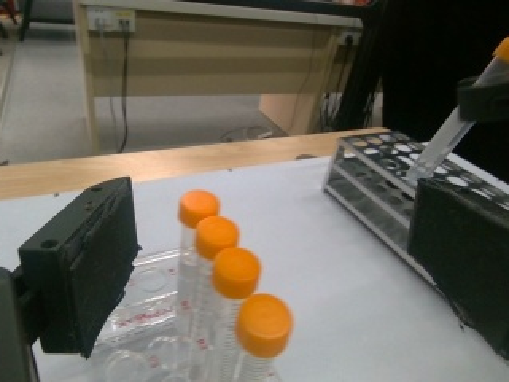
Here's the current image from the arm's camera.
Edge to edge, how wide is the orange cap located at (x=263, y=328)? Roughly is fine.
2 centimeters
